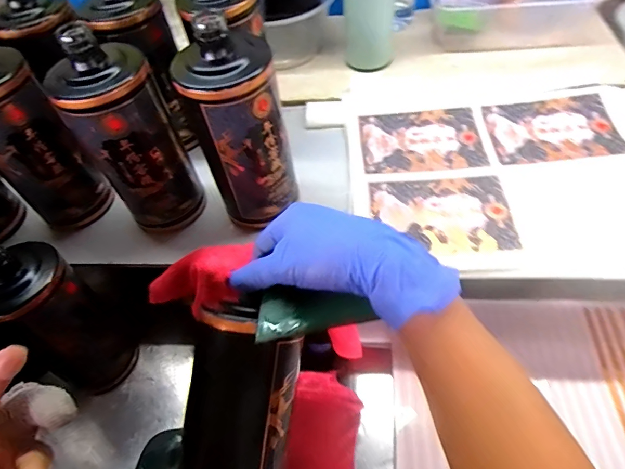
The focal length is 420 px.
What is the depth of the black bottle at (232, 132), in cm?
37.6
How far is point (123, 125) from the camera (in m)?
0.353
